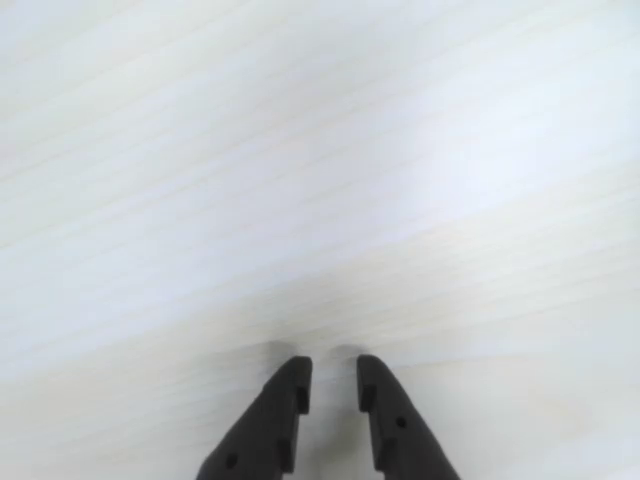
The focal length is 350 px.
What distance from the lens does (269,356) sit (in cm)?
12.4

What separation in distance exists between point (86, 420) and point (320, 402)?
92mm

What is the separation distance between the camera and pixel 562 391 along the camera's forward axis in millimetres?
109

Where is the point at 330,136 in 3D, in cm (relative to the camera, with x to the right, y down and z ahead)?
(1.3, -4.3, 11.9)

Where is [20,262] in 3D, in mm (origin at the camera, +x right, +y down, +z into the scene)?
(-109, 0, 139)

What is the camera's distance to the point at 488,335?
4.42 inches

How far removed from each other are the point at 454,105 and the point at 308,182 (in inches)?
2.08

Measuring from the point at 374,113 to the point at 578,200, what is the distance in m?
0.069

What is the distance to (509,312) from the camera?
111mm

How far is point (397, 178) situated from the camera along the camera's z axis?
116 millimetres

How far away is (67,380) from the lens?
13.7 centimetres

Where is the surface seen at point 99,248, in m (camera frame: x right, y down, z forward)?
(-0.074, -0.005, 0.134)

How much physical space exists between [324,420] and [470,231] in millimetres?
81

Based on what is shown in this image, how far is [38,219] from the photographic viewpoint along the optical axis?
0.138 metres

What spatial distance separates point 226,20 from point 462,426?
0.528 ft

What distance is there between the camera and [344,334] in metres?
0.120

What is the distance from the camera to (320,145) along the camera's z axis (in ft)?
0.392

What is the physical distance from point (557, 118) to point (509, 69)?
0.022 meters
